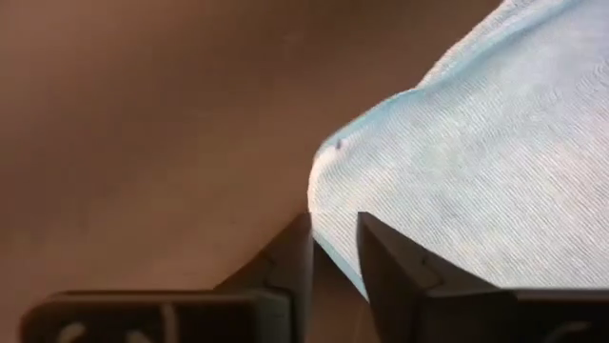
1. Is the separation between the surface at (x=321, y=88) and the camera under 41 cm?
Yes.
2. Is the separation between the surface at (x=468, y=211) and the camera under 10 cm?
No.
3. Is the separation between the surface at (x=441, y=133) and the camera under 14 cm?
No.
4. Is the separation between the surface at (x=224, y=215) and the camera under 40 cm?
Yes.
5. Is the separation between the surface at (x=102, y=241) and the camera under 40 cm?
Yes.
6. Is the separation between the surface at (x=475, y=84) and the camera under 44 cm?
Yes.
